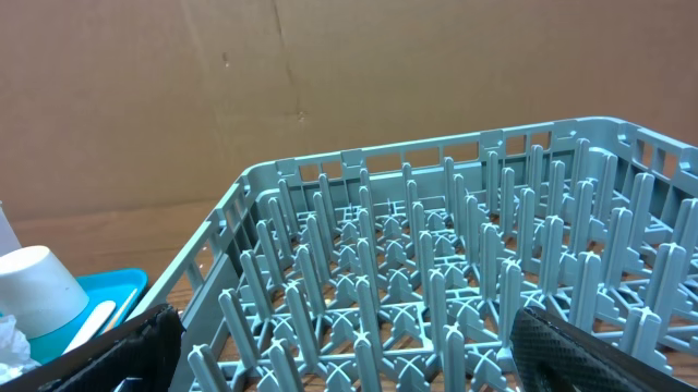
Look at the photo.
Q1. Guess how far pixel (424, 134) is from the lens. Report lengths in centimetres. No need to be exact.
A1. approx. 59 centimeters

Q2. Depth of pixel (196, 126) from the viewer? Report lengths in centimetres. No need to be exact.
A2. approx. 63 centimeters

Q3. how far away is pixel (85, 126) from the camera in this shot
Report lengths in centimetres. No need to be exact.
A3. approx. 65 centimeters

Q4. Depth to pixel (25, 227), please. Report lengths in centimetres. No need to be exact.
A4. approx. 73 centimeters

Q5. what is distance of pixel (650, 62) to the camera
Report lengths in centimetres. No need to be exact.
A5. approx. 51 centimeters

